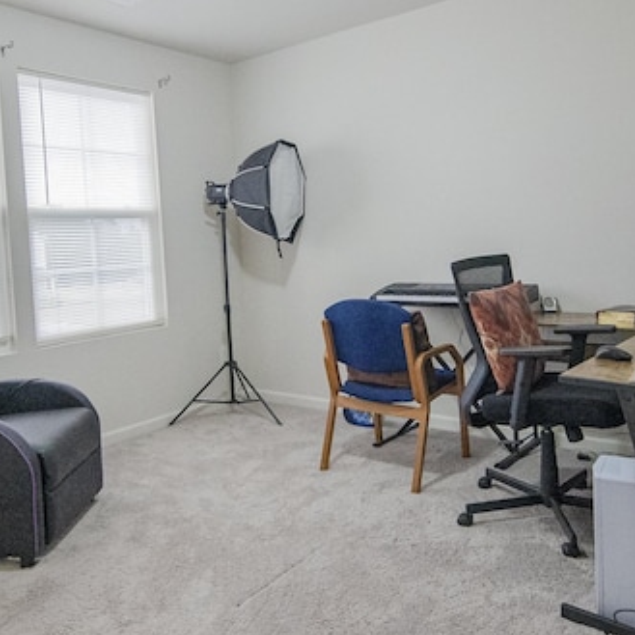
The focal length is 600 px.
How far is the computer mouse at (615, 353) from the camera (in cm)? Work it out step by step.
Opposite edges: (596, 350), (632, 356)
Actual size ≈ 12.3 cm
Apparent size = √((632 - 596)² + (356 - 350)²) = 36 px
Distance = focal length · actual size / apparent size = 600 · 12.3 / 36 = 205.0 cm
